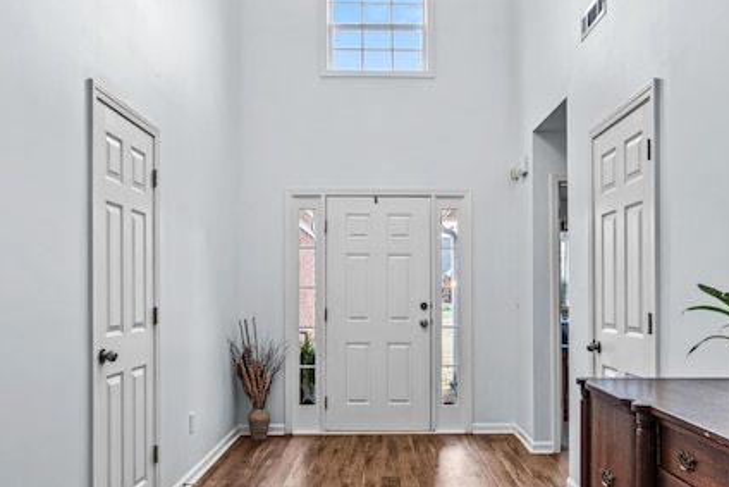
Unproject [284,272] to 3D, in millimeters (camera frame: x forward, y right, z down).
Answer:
(5858, -643, 235)

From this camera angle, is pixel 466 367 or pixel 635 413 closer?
pixel 635 413

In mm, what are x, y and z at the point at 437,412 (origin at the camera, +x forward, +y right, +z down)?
(5782, 595, 1359)

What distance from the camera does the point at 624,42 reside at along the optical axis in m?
3.17

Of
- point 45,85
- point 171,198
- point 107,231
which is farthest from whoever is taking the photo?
point 171,198

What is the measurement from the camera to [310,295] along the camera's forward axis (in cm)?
590

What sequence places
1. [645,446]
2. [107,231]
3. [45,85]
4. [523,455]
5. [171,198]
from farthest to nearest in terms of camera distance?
1. [523,455]
2. [171,198]
3. [107,231]
4. [45,85]
5. [645,446]

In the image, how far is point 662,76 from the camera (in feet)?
9.03

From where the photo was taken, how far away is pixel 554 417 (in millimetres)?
5010

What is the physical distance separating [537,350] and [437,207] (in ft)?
4.77

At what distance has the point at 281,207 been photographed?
5.88 m

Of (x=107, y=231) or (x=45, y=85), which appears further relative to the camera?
(x=107, y=231)

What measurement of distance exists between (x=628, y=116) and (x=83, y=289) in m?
2.44

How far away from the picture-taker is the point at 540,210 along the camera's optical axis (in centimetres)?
510

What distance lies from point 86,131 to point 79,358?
3.03ft

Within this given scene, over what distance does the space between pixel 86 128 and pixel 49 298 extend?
758mm

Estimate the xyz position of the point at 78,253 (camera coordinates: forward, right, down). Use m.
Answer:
(2.93, -1.14, 0.04)

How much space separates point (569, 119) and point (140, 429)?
2.88 m

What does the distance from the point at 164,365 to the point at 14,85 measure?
1970 mm

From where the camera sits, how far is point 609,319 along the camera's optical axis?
3409mm

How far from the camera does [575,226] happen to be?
3994mm

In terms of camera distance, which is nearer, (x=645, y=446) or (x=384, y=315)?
(x=645, y=446)

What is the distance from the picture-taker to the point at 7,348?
238 cm
